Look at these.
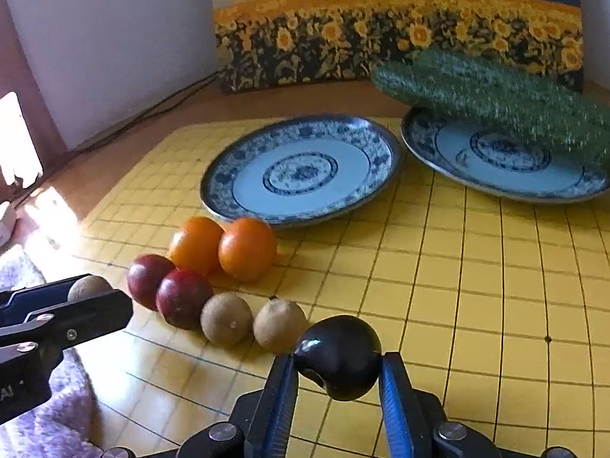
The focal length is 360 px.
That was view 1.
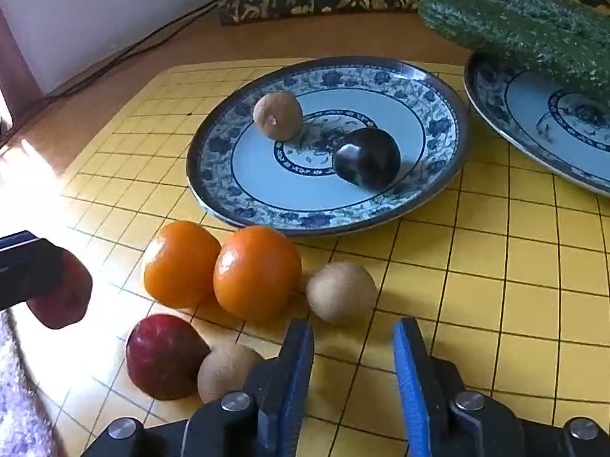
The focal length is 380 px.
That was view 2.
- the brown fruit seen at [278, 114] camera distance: 184 mm.
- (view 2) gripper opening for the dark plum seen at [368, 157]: 29 mm.
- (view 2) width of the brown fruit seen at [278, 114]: 26 mm.
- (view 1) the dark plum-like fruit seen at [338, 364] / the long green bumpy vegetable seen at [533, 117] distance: 213 mm.
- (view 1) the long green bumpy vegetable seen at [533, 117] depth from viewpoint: 207 mm.
